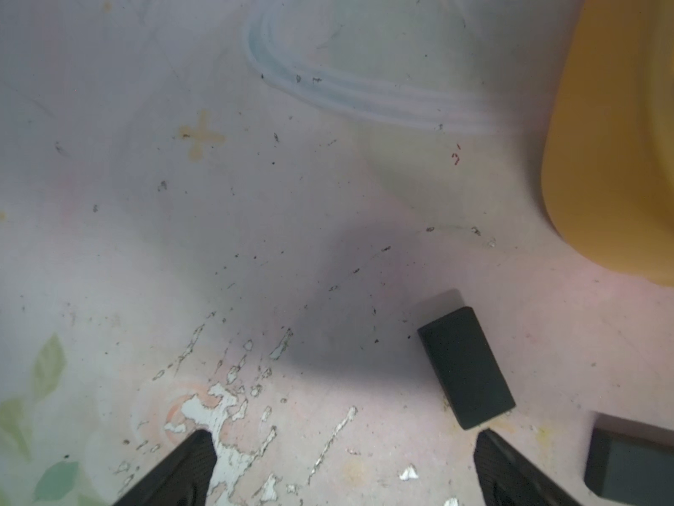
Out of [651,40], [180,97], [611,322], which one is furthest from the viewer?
[180,97]

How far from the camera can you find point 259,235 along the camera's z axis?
0.462 ft

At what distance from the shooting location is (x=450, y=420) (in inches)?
4.97

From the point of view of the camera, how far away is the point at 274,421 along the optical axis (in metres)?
0.134

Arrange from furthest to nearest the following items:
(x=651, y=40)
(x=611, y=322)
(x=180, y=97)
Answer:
(x=180, y=97)
(x=611, y=322)
(x=651, y=40)

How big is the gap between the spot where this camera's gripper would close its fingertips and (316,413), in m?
0.045

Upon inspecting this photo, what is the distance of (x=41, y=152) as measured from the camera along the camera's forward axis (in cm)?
15.5

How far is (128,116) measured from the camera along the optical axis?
15.2 centimetres

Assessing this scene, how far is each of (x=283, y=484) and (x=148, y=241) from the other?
129mm

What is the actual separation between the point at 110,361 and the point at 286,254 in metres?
0.101

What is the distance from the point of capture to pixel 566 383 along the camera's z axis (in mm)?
122

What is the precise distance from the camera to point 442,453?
0.412 ft

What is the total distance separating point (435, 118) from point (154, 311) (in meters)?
0.163

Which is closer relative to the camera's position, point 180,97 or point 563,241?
point 563,241

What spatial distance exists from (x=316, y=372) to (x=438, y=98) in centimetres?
13.6

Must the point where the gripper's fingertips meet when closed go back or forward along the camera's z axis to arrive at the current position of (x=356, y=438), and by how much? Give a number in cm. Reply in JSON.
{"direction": "forward", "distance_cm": 3.7}

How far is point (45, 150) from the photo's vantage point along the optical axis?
0.508 feet

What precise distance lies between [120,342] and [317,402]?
0.336ft

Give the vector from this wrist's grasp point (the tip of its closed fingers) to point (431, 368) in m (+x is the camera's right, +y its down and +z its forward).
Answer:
(0.041, -0.004, 0.036)

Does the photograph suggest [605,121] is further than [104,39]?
No

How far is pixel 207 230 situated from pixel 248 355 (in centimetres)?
6.1

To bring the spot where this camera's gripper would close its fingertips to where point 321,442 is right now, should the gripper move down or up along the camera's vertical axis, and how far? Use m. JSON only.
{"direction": "down", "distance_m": 0.030}

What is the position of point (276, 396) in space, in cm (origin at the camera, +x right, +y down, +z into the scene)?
(-2.9, 6.5, 13.5)

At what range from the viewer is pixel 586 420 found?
0.396ft

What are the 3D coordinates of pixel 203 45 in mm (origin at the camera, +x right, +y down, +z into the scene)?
(-67, -98, 150)

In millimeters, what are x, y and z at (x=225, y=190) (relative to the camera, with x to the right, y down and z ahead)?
(-55, -29, 144)
